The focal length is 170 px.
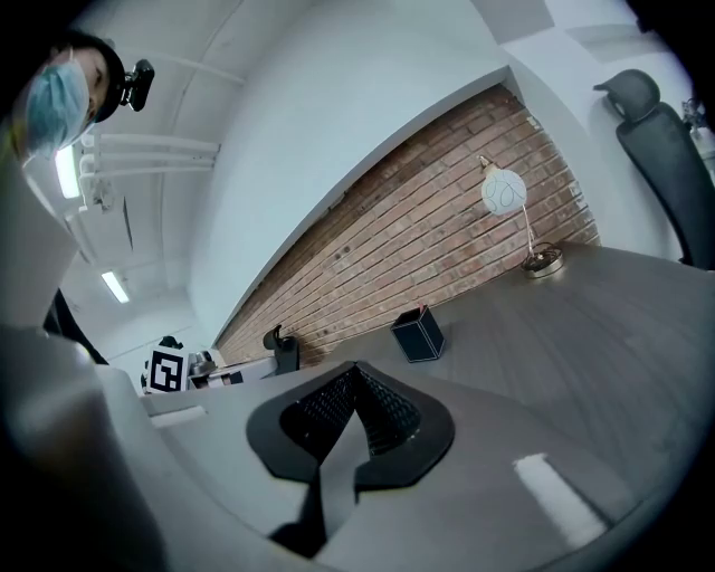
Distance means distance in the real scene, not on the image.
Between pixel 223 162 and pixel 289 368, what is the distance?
71.47 inches

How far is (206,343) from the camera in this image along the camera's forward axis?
116.66 inches

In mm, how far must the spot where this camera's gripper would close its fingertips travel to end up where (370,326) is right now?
828

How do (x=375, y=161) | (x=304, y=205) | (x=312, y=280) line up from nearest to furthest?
(x=375, y=161) < (x=304, y=205) < (x=312, y=280)

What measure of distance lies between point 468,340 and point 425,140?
2.479 feet

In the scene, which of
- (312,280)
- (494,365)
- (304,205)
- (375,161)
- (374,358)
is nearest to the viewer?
(494,365)

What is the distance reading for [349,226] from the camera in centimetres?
82.3

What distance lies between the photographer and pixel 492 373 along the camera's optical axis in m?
0.233

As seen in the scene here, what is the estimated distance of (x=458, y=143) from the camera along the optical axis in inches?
19.66

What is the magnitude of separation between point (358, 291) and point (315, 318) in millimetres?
411

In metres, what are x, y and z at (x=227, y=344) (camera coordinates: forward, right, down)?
(2.523, -2.388, 1.163)

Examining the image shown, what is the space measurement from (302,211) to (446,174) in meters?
0.664

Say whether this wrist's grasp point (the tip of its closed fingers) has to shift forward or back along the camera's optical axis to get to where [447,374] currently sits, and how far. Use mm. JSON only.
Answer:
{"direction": "forward", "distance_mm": 199}

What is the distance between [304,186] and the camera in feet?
2.404

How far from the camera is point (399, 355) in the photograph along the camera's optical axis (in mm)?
495

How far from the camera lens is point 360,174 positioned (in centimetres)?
66.5

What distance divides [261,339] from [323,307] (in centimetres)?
109.4

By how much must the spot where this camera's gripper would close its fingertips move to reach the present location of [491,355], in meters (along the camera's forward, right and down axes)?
(0.165, 0.273, 0.098)

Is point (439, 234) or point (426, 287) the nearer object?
point (439, 234)

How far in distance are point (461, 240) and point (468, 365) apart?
1.617 ft

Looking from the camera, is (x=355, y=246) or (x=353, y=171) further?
(x=355, y=246)

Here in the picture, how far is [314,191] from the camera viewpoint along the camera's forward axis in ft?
2.339

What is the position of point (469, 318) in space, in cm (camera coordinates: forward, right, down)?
(44.7, 33.4, 11.4)

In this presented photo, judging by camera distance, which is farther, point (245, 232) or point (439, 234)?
point (245, 232)

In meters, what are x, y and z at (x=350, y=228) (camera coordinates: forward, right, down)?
(0.822, -0.040, -0.263)

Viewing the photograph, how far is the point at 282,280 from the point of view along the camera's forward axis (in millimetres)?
1180

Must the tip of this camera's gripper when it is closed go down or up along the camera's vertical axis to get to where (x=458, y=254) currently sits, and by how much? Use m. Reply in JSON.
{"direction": "up", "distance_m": 0.161}
